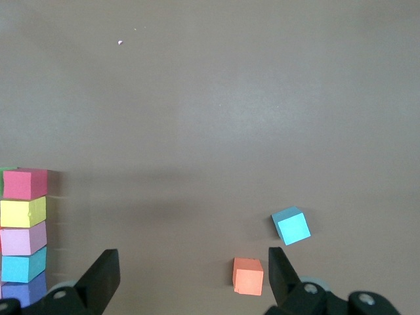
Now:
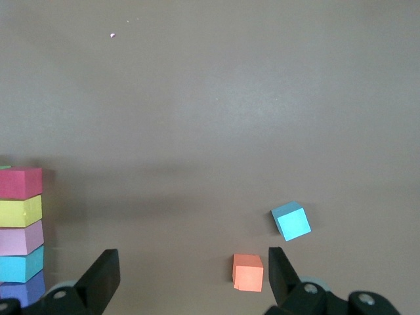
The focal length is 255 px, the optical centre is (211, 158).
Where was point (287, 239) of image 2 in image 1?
[287, 243]
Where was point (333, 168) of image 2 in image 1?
[333, 175]
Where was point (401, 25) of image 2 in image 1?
[399, 37]
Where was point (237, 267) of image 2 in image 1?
[238, 271]
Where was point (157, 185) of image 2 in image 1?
[160, 188]
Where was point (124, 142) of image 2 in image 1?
[128, 145]
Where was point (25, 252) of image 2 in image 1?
[29, 253]
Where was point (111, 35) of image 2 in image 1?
[119, 42]
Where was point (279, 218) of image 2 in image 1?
[279, 223]
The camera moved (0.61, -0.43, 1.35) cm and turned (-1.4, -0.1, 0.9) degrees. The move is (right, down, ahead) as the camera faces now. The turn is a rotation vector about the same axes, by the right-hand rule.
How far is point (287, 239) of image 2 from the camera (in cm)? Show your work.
Match in image 1: (287, 243)
Lens distortion: small
Corrected for the turn = (287, 243) rotated by (1.4, 0.1, -0.9) degrees = (288, 235)
Disparity in y = 235 - 239 = -4 px, too small to triangulate
Depth: about 56.6 cm
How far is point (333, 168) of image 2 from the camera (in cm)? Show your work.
Match in image 1: (333, 175)
Lens distortion: small
Corrected for the turn = (333, 175) rotated by (1.4, 0.1, -0.9) degrees = (334, 167)
Disparity in x = 334 - 333 = 1 px, too small to triangulate
Depth: about 60.3 cm
